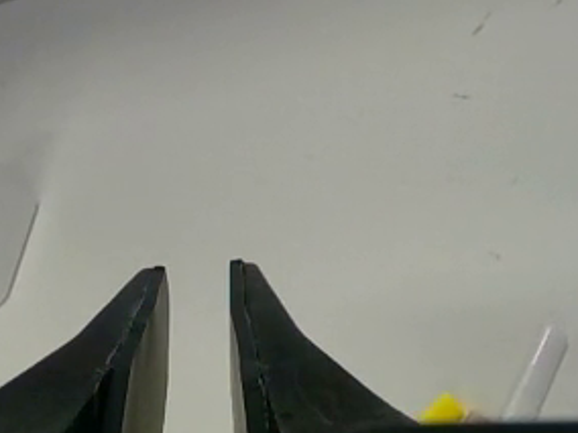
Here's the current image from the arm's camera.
How far back from the lens is the point at (564, 53)?
(1) 0.43 m
(2) 0.26 m
(3) 0.16 m

1

How far back from the lens is the point at (414, 375)?
(1) 1.21 m
(2) 0.37 m
(3) 0.67 m

2

How far back from the lens is the point at (31, 283)?
(1) 0.54 m
(2) 2.32 m
(3) 1.43 m
(4) 0.88 m

1

How far back from the lens is the point at (389, 267)?
(1) 0.78 m
(2) 0.41 m

2

How far back from the lens is the point at (31, 377)?
(1) 0.09 m
(2) 0.17 m
(3) 0.05 m
(4) 0.33 m

1

